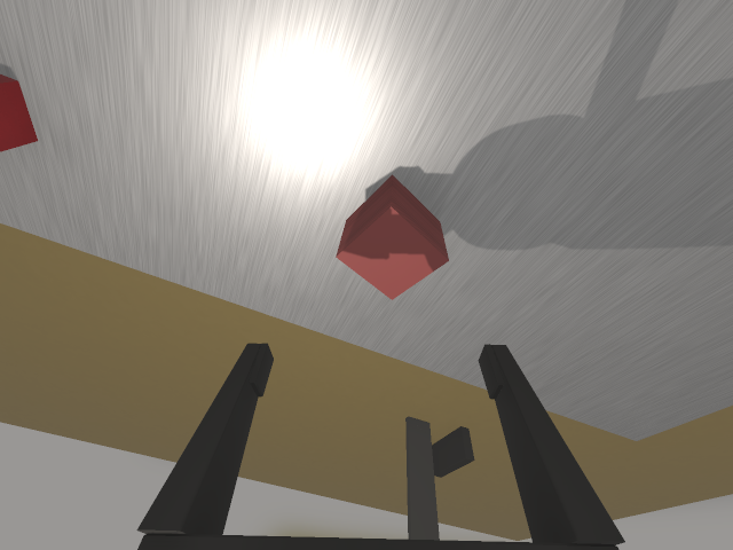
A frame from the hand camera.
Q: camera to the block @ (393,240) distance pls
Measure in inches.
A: 6.7in from the camera.
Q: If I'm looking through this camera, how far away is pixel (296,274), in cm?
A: Roughly 25.4cm.
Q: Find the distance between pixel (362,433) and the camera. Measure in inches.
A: Roughly 98.6in from the viewpoint.
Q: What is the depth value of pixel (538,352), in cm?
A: Maybe 29.1cm.
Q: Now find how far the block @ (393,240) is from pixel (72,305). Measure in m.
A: The distance is about 2.366m.
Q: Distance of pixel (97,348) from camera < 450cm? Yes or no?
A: yes
